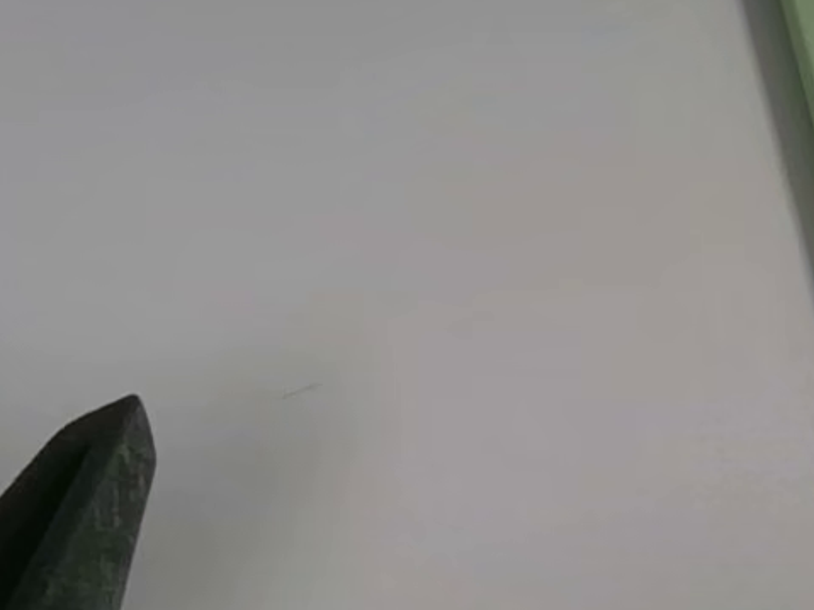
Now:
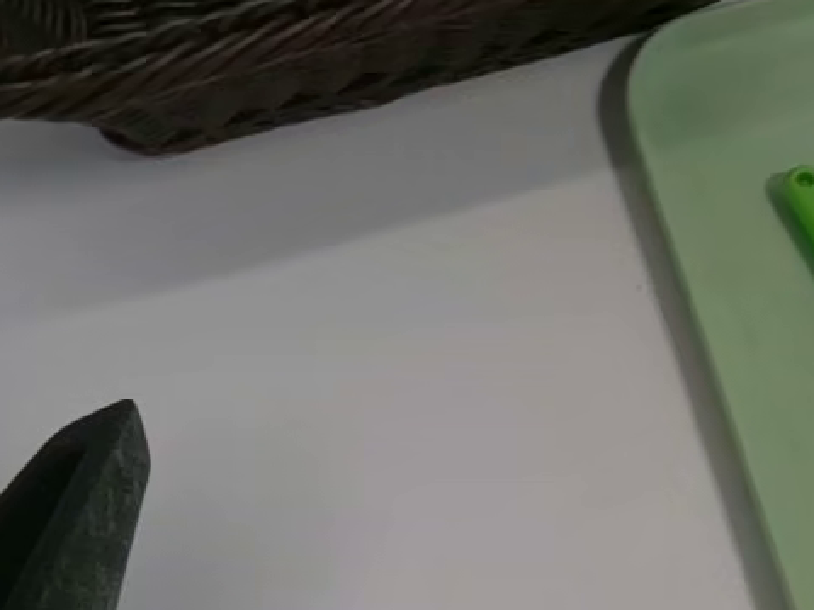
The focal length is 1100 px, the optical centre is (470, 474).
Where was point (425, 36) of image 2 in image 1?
out of view
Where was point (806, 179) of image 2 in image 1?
out of view
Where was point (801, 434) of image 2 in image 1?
out of view
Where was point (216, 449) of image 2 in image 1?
[193, 148]
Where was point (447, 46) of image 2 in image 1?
out of view
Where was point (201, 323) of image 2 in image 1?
out of view
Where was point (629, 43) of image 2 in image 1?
out of view
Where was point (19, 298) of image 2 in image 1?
out of view
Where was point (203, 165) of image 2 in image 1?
out of view
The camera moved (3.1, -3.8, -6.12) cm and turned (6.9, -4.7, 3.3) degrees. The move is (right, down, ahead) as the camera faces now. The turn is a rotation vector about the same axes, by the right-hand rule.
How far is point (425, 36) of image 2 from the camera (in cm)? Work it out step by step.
Same point in image 1: out of view, so can't triangulate
Estimated depth: about 33.4 cm
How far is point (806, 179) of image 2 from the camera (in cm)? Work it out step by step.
Same point in image 1: out of view, so can't triangulate
Estimated depth: about 36.5 cm
